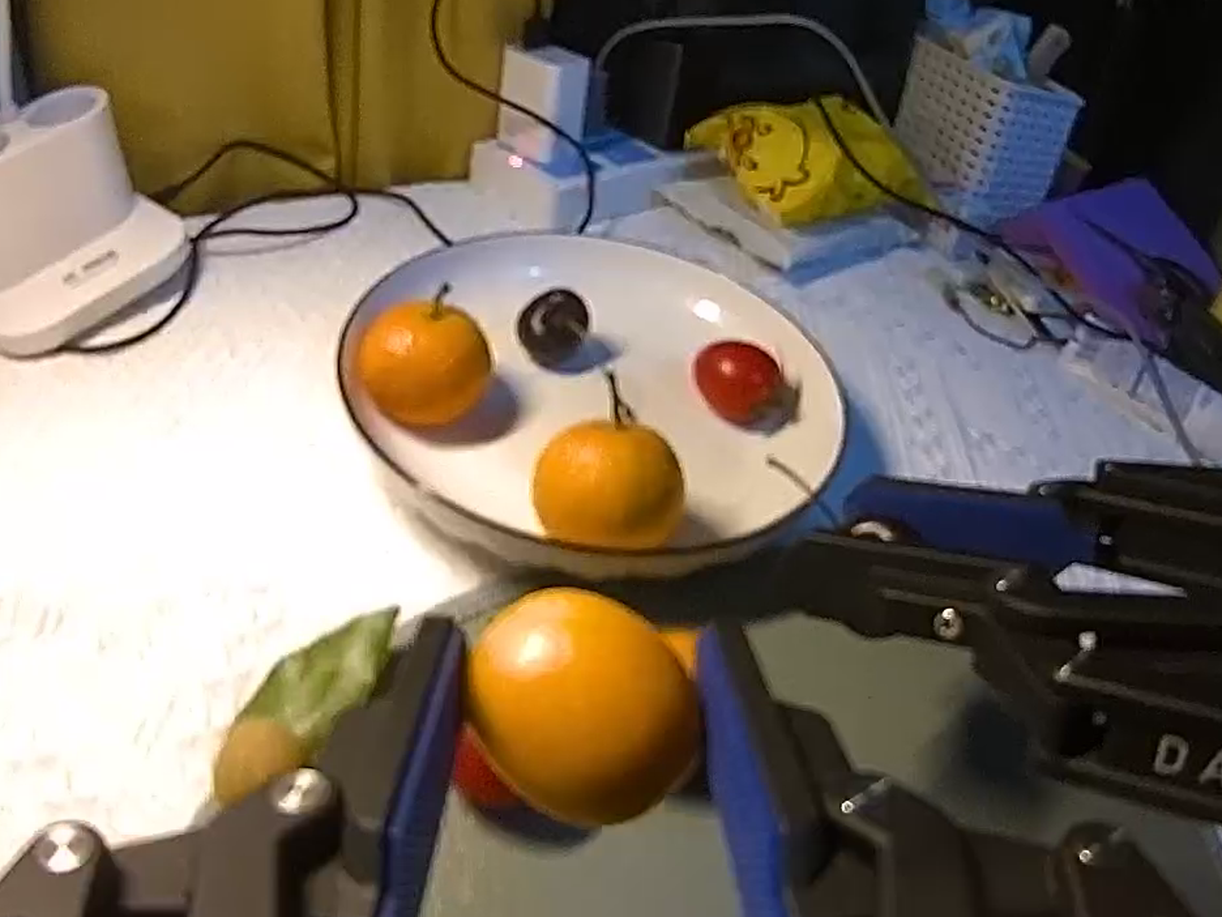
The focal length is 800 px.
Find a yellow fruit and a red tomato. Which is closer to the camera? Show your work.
Yellow fruit: at (577, 700), depth ≈ 10.4 cm
Red tomato: at (736, 376), depth ≈ 28.1 cm
Depths: 10.4 < 28.1
Closer to the camera: yellow fruit
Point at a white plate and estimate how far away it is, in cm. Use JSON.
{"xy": [657, 311], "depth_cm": 33.2}
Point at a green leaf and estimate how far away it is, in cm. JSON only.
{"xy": [330, 677], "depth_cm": 18.9}
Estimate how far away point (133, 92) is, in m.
0.31
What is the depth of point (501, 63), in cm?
38.8
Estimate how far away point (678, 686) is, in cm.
11.0
